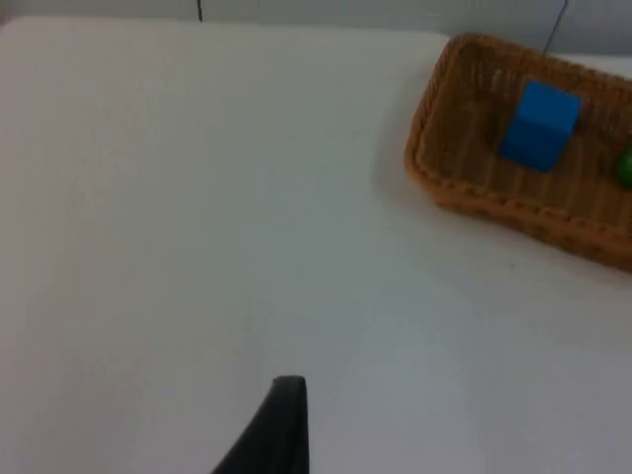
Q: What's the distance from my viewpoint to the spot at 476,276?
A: 52.0 centimeters
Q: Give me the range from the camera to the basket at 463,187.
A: 49.1 centimeters
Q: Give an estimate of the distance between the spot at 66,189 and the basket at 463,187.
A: 34.4 centimeters
